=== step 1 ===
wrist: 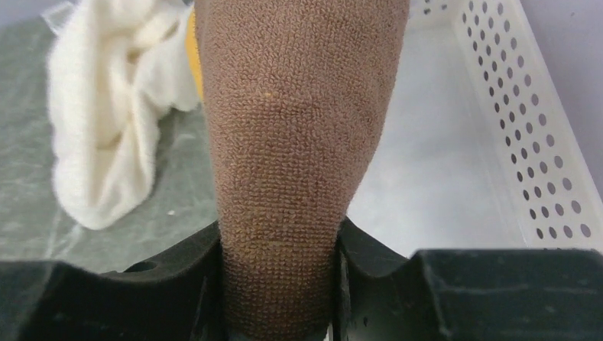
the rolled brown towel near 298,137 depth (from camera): 9.0 centimeters.
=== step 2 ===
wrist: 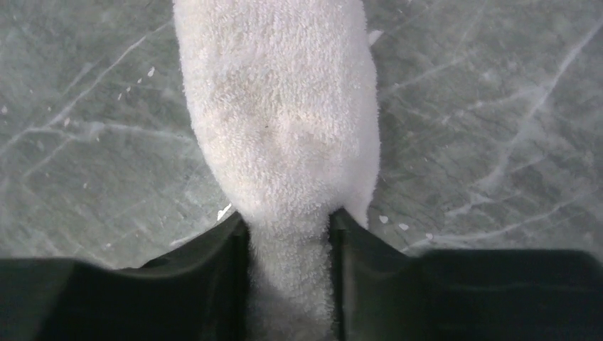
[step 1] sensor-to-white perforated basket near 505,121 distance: 26.3 centimeters.
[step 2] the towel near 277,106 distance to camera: 11.6 centimeters.
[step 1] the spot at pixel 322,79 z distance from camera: 9.2 centimeters.
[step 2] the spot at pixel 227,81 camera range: 11.5 centimeters.
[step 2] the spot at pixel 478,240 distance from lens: 15.2 centimeters.
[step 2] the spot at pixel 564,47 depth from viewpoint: 13.9 centimeters.
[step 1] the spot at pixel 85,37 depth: 27.5 centimeters.
